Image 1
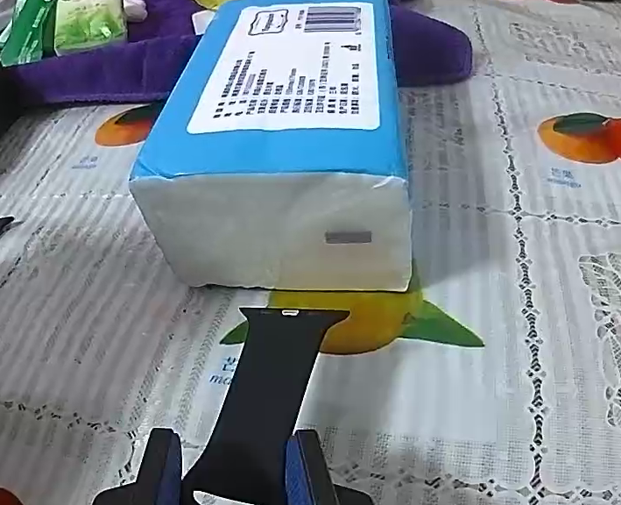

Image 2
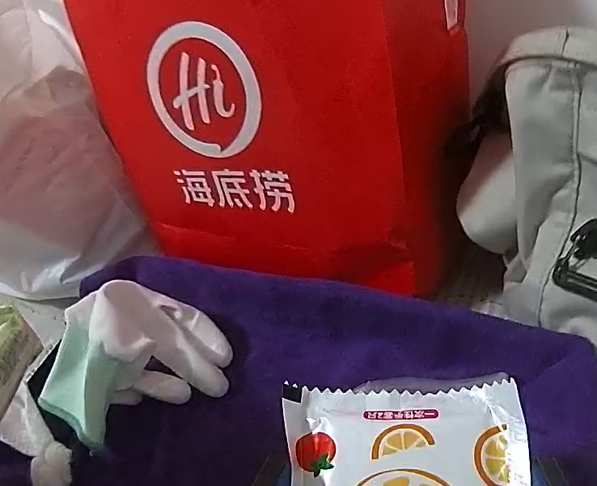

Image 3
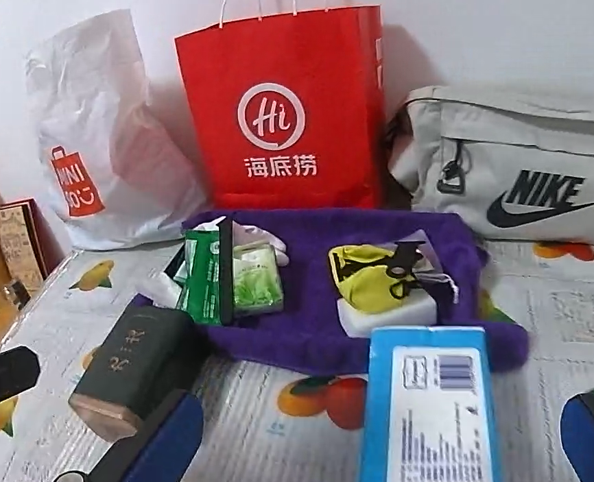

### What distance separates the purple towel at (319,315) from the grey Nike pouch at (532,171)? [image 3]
~283 mm

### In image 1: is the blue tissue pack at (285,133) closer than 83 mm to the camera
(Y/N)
N

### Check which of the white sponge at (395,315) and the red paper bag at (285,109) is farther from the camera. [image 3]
The red paper bag

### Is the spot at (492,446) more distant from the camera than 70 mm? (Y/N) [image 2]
Y

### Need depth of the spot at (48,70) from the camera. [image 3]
~434 mm

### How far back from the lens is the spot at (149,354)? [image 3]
~332 mm

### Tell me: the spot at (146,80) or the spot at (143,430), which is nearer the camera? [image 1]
The spot at (143,430)

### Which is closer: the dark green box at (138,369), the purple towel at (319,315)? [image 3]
The dark green box

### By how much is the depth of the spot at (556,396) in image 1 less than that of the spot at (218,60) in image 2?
100 mm

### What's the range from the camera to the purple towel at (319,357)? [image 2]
~290 mm

